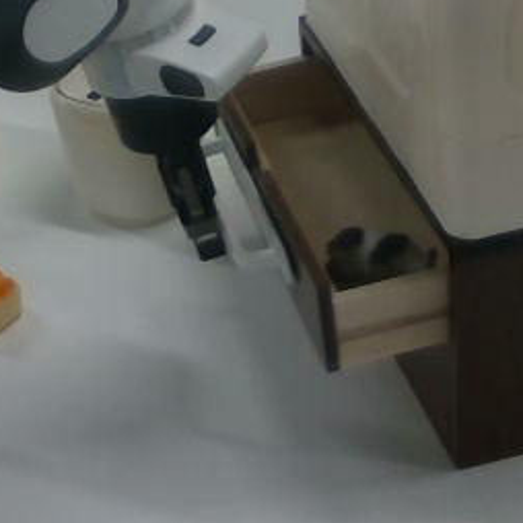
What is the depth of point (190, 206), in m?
0.869
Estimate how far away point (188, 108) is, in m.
0.848
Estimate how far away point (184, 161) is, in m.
0.867
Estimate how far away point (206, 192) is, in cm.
91.5
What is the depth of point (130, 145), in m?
0.870
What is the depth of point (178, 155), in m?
0.864
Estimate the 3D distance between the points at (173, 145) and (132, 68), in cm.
7.5
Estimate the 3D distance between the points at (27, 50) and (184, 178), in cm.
19.5
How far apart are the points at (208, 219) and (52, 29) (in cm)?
21.0
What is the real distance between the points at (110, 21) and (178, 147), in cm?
13.8
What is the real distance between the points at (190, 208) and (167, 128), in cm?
6.1
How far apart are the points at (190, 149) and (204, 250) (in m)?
0.112
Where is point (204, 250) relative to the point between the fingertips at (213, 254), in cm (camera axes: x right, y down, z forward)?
-0.7, -0.5, -2.1
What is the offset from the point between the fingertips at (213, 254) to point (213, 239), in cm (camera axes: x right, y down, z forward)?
-0.1, -1.3, -2.5
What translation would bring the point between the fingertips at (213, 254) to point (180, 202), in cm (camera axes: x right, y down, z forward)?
-2.7, -4.2, -5.2
